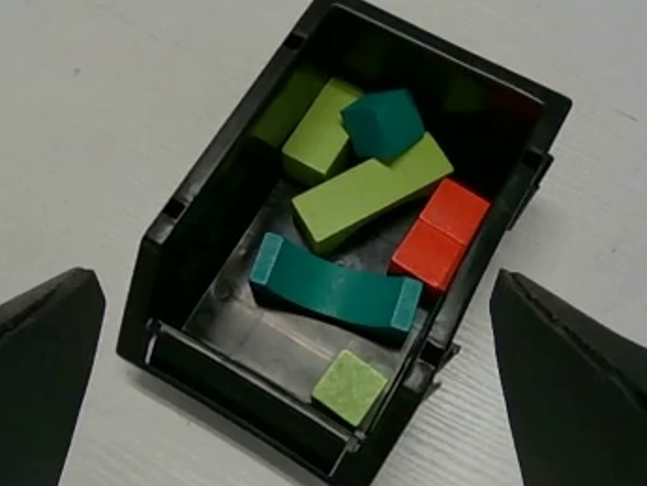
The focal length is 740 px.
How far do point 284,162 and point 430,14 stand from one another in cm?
12.9

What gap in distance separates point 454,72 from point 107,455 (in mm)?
227

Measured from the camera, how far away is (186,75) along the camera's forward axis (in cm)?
39.4

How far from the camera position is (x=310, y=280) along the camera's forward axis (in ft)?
1.109

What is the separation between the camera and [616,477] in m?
0.090

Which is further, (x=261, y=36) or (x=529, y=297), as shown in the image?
(x=261, y=36)

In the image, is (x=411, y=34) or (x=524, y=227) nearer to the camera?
(x=411, y=34)

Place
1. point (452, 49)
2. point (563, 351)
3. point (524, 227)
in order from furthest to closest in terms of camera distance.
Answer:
point (524, 227), point (452, 49), point (563, 351)

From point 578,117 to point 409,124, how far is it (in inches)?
4.08

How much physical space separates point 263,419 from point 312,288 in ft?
0.216

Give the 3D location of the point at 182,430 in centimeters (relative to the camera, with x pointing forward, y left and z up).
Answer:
(33.2, 6.3, -8.3)

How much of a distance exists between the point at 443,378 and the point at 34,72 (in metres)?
0.269

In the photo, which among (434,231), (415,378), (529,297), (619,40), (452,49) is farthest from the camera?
(619,40)

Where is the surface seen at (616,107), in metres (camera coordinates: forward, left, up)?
(0.385, -0.155, 0.072)

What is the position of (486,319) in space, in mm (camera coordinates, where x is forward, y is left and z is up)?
(348, -77, -36)

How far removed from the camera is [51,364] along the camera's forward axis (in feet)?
0.415

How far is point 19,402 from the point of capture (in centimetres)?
11.4

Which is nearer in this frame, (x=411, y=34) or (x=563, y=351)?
(x=563, y=351)

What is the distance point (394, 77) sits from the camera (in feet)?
1.115

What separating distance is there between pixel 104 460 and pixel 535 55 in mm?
299

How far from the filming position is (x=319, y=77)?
0.346 m

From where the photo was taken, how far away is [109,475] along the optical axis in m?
0.326

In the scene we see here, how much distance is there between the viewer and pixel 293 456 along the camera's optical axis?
29.9 cm
